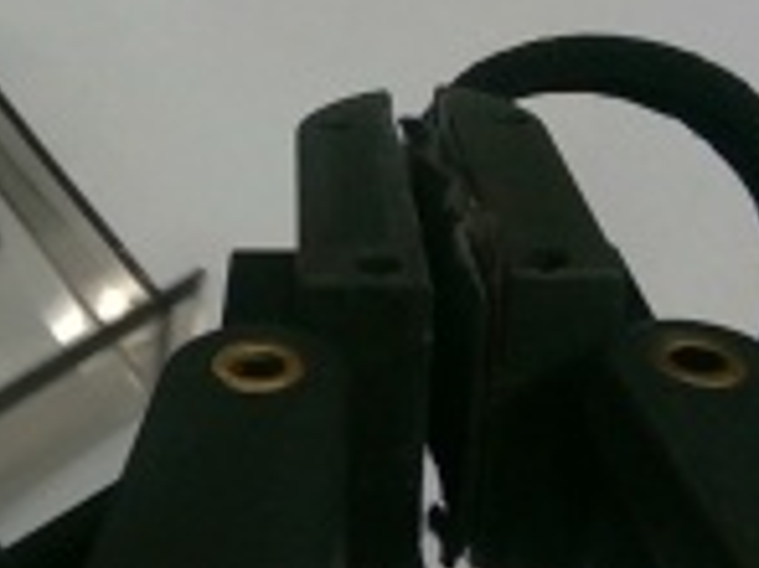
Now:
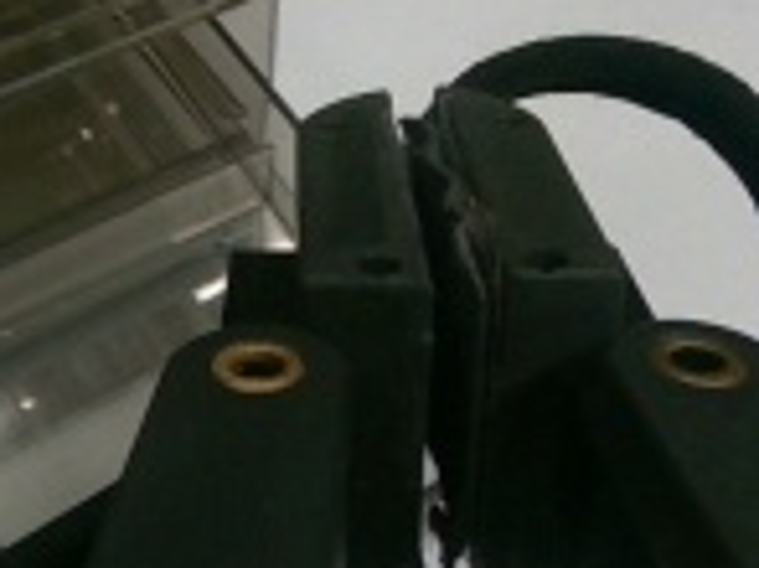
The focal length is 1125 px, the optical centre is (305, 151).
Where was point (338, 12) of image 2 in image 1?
out of view
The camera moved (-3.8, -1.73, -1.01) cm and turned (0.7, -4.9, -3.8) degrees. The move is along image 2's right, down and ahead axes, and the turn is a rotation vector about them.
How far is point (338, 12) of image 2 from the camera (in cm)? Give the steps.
Match in image 1: out of view, so can't triangulate
Depth by eye ~ 34.3 cm
